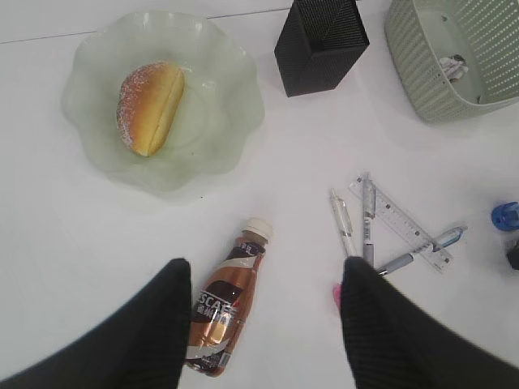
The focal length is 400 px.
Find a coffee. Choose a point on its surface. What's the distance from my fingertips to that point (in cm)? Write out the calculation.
Where the fingertips would meet: pixel (268, 286), depth ≈ 12.0 cm
Coffee: pixel (226, 299), depth ≈ 40.6 cm
Forward = object depth − fingertip depth = 40.6 − 12.0 = 28.6 cm
Right of the fingertips ≈ -3.7 cm
Down from the fingertips ≈ 8.9 cm
Distance = √(forward² + right² + down²) = √(28.6² + (-3.7)² + 8.9²) = 30.2 cm
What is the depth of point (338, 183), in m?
0.52
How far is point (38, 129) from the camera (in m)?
0.46
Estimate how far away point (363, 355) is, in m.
0.10
